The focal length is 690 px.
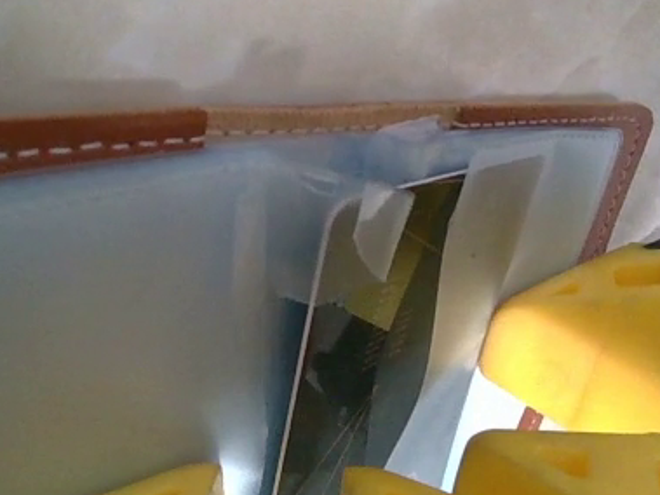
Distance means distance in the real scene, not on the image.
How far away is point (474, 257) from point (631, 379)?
3.8cm

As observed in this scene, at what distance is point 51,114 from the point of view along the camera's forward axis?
6.2 cm

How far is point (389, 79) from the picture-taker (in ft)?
0.295

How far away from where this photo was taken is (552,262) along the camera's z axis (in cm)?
13.9

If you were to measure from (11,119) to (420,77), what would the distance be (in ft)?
0.179

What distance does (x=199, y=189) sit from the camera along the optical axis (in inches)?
2.87

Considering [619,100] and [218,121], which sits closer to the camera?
[218,121]

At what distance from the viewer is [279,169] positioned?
79 millimetres

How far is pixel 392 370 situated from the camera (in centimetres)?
11.1

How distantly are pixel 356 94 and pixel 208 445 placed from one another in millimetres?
49

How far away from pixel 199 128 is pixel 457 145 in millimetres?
41

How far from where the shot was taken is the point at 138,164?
0.224 ft

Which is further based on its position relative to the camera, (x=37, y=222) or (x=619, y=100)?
(x=619, y=100)

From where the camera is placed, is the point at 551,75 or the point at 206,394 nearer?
the point at 206,394

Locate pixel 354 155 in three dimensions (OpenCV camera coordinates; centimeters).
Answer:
(0.3, -1.1, 8.6)

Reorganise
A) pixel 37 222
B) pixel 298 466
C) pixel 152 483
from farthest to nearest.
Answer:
pixel 298 466 > pixel 152 483 > pixel 37 222

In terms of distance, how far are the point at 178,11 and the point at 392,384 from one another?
70 millimetres

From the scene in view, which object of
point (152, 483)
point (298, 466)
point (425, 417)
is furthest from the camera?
point (425, 417)

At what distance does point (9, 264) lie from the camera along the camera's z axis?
6.1 cm

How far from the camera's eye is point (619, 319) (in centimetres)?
12.2

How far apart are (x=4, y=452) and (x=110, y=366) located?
0.044 ft

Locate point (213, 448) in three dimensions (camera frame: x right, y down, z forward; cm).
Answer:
(-1.5, 2.6, 8.9)

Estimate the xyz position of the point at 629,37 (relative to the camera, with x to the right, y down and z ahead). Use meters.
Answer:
(0.054, -0.038, 0.127)
